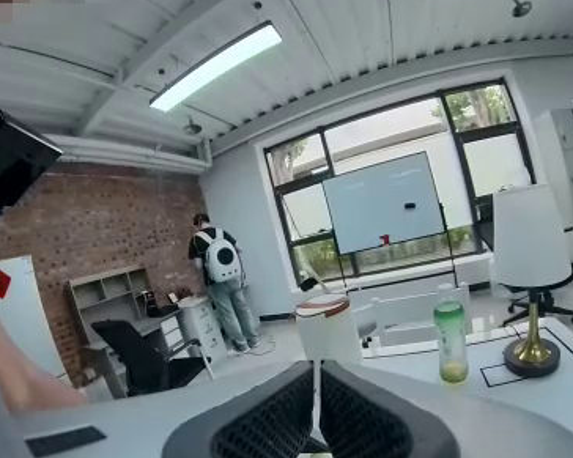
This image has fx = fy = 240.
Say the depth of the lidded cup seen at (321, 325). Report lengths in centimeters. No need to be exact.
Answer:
47 cm
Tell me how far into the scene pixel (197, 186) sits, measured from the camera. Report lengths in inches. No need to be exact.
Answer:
149 in
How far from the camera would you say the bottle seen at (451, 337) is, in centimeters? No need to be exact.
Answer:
38 cm
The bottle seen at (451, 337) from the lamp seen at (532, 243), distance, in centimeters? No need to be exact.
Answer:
24 cm
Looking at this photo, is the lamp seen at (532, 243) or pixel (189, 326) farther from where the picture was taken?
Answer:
pixel (189, 326)
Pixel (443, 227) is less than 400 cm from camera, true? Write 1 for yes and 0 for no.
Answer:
1
